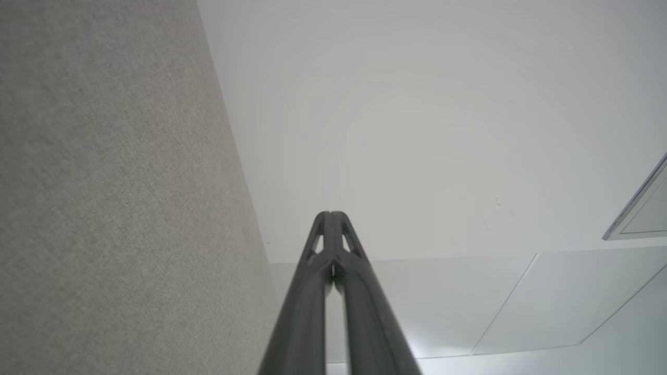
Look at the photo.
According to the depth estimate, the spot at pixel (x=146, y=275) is 0.19 m from the camera.
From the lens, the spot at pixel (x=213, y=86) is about 0.31 m away.
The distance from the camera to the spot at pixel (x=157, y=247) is 0.20 m.
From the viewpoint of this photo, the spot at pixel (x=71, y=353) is 0.13 m away.
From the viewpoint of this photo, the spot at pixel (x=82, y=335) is 0.14 m away.
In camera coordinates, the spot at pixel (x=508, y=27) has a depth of 0.38 m.
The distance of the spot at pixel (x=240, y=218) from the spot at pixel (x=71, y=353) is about 0.25 m.
